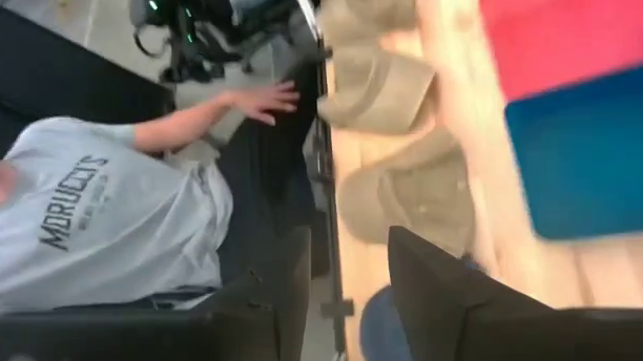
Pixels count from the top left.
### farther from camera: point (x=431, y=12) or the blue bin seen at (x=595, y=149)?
point (x=431, y=12)

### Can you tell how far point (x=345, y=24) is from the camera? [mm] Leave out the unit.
671

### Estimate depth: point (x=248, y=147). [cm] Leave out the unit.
107.2

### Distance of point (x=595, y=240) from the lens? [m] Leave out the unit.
0.417

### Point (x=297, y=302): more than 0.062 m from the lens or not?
Yes.

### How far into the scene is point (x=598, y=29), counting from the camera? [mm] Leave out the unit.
466

